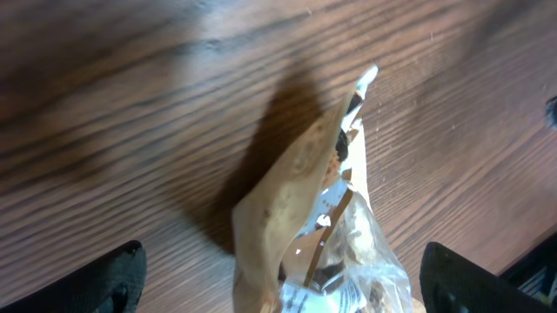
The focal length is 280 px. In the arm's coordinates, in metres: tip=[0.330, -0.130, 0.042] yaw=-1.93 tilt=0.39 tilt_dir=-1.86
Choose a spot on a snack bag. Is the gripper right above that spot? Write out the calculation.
Snack bag: at (318, 265)
Spot straight below the gripper: (265, 234)
Error right in the picture ≈ 0.017 m
Error up in the picture ≈ -0.010 m
Picture right, in the arm's axes = (cos(yaw), sin(yaw)) = (cos(-1.93), sin(-1.93)) = (-0.352, -0.936)
Picture up, in the arm's axes = (-sin(yaw), cos(yaw)) = (0.936, -0.352)
Move = error right * picture right + error up * picture up = 0.017 * (-0.352, -0.936) + (-0.010) * (0.936, -0.352) = (-0.015, -0.012) m
Goal = tip + move = (0.330, -0.130) + (-0.015, -0.012) = (0.315, -0.142) m
Length of the move = sqrt((-0.015)^2 + (-0.012)^2) = 0.019 m
Lined up (within 0.02 m)? 0.019 < 0.02, so yes
